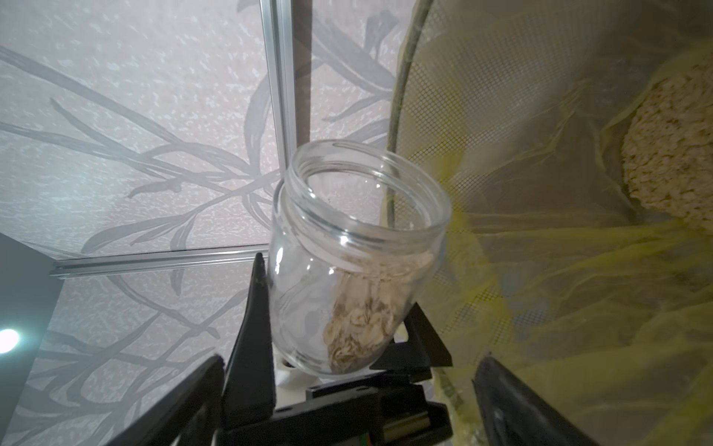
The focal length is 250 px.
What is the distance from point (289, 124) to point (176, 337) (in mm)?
536

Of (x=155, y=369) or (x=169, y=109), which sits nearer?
(x=169, y=109)

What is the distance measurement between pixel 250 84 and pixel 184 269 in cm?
51.2

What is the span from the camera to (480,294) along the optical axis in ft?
0.71

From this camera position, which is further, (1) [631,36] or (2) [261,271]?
(1) [631,36]

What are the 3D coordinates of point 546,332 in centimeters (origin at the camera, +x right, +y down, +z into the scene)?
(15.5, 7.9, 19.5)

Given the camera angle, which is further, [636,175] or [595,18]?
[636,175]

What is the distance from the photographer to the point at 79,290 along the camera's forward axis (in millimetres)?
590

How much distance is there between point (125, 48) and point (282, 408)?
14.88 inches

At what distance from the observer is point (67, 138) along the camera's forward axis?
35.2cm

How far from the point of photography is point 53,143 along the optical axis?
35.5 cm

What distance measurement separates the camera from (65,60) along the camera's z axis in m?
0.28

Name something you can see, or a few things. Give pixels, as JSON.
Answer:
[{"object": "open glass jar", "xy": [348, 271]}]

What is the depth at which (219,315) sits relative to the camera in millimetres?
607

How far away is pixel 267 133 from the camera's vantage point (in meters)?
0.40

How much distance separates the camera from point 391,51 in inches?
12.78

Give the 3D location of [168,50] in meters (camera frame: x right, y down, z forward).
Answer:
(-0.206, -0.186, 0.286)

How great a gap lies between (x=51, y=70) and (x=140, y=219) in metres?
0.29
